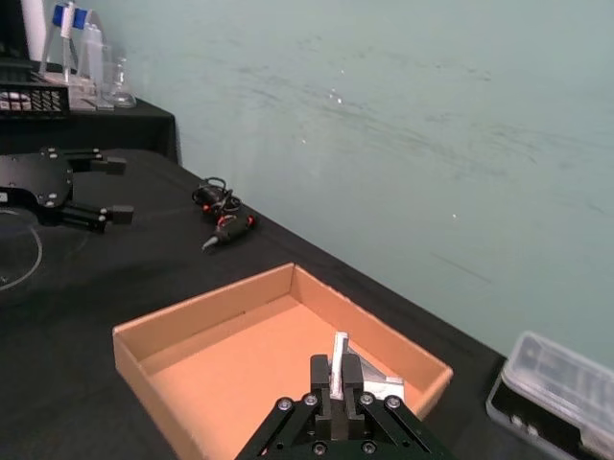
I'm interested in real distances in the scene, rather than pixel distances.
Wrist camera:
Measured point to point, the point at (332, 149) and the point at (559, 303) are 536 millimetres apart.
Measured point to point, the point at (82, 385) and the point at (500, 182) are 645 millimetres apart.
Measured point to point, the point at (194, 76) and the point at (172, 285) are 964 millimetres apart.
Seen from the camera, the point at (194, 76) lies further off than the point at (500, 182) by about 553 millimetres.
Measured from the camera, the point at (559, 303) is 614 millimetres away.
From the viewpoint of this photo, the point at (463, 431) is 319 millimetres away.
